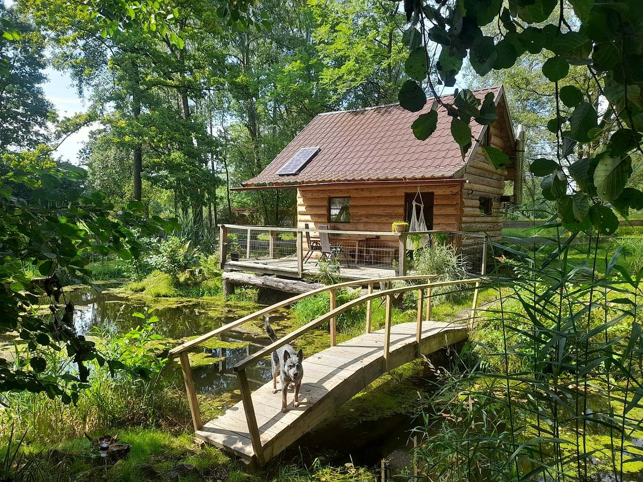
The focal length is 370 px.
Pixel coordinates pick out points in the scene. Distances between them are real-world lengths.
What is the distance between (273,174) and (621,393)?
10360 mm

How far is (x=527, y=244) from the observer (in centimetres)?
188

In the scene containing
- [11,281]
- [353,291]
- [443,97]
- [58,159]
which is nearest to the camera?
[11,281]

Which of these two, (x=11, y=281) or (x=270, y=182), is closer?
(x=11, y=281)

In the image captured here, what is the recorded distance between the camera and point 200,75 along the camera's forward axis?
16.9 metres

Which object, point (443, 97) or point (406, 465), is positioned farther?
point (443, 97)

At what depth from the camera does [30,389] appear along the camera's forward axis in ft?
5.18

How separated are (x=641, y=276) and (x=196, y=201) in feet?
58.9

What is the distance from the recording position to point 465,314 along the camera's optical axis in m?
7.29

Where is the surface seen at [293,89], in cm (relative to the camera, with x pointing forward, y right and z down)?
(2131, -162, -862)

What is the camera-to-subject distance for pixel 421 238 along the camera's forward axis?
9.00 meters

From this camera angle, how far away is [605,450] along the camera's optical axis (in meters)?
3.92

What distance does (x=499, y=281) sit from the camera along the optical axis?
1.72 m

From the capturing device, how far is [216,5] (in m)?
15.9

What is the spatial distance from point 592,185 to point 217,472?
3.72 meters

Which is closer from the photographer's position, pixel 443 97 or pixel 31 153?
pixel 31 153

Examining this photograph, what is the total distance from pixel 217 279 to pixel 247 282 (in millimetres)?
2466

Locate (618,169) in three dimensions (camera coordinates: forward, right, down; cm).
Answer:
(71, 56, -13)

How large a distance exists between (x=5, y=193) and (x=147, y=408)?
12.1ft

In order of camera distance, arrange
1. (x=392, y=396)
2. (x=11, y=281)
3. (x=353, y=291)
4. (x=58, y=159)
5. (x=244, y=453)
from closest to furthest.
(x=11, y=281), (x=244, y=453), (x=392, y=396), (x=353, y=291), (x=58, y=159)

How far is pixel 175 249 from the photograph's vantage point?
41.7 ft

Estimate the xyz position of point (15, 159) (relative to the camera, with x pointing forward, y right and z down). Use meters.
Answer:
(2.08, -1.70, -0.45)

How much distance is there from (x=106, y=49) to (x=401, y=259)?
58.3ft
